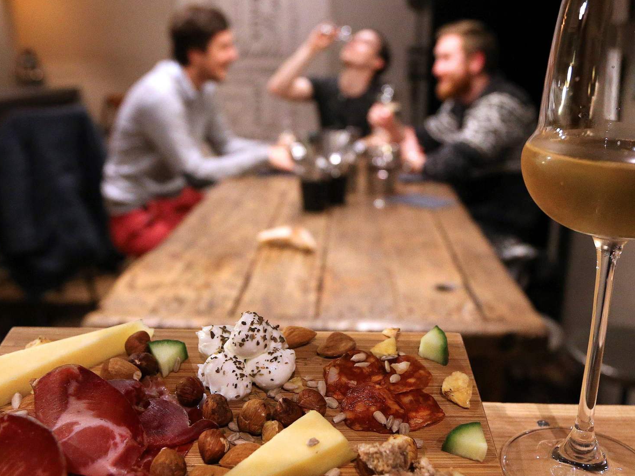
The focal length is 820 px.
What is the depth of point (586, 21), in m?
0.385
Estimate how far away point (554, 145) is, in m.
0.405
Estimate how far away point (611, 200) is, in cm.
38.9
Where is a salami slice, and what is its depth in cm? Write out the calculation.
Location: (368, 407)
Edge pixels: (340, 407), (405, 410)
Apparent span = sqrt((405 - 340)^2 + (410 - 407)^2) = 65 px
Physical span ≈ 3.4 cm
Depth = focal length * physical span / apparent span = 820 * 3.4 / 65 = 42.9 cm
